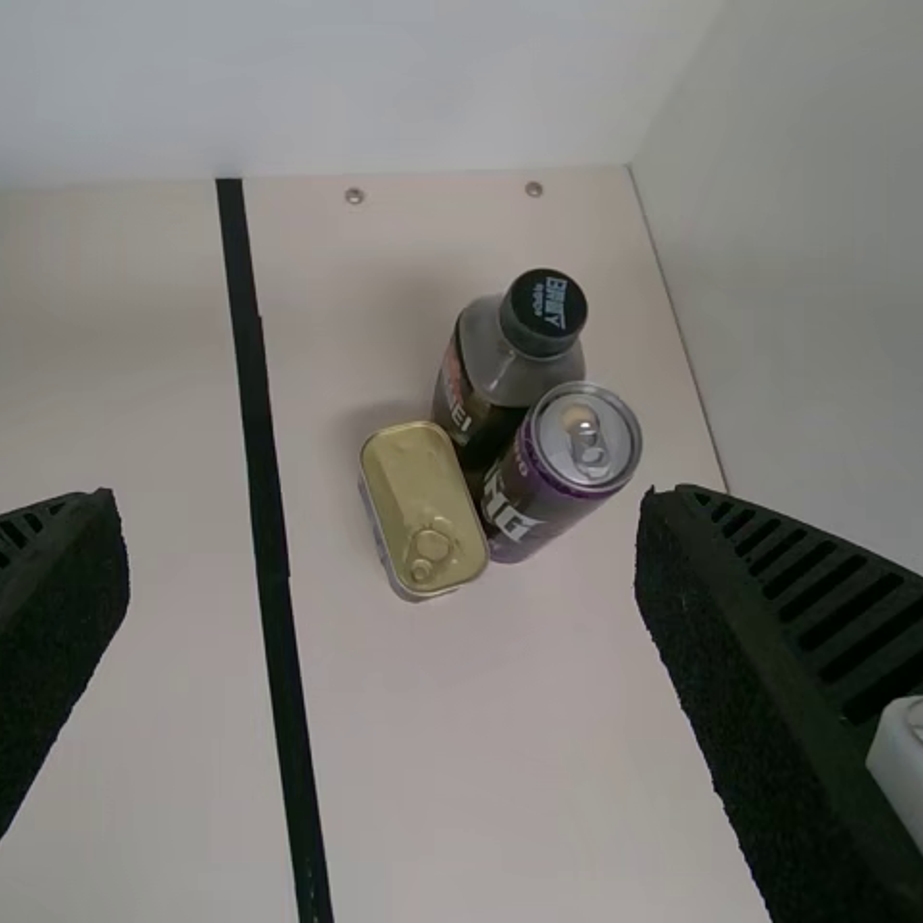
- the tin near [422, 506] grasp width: 58 millimetres
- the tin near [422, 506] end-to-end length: 102 millimetres
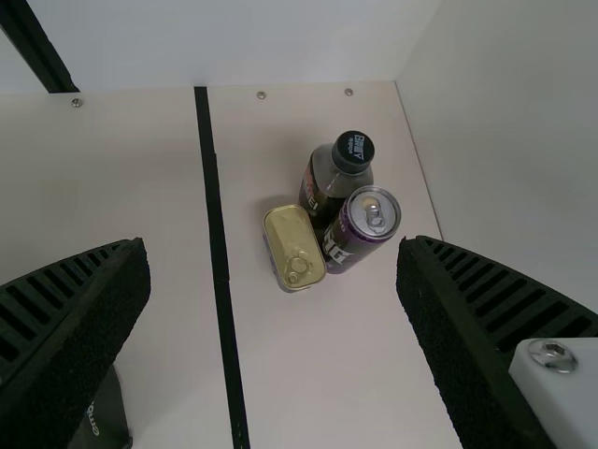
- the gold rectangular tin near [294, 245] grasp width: 57 millimetres
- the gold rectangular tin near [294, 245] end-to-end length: 102 millimetres
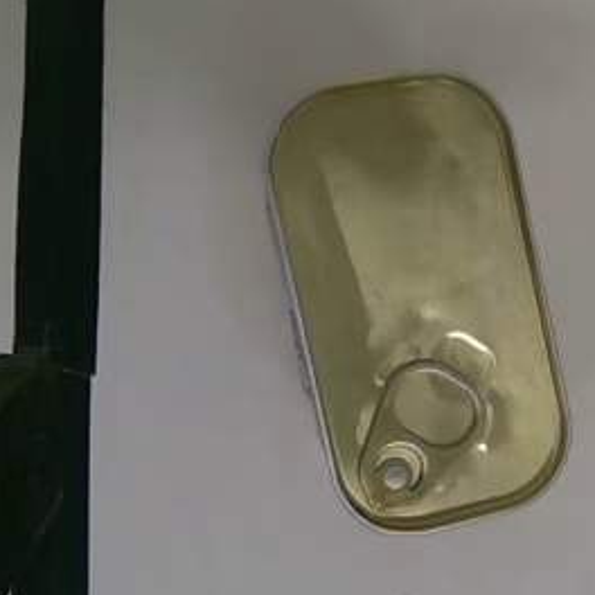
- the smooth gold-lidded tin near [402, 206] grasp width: 55 millimetres
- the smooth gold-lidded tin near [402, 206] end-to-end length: 99 millimetres
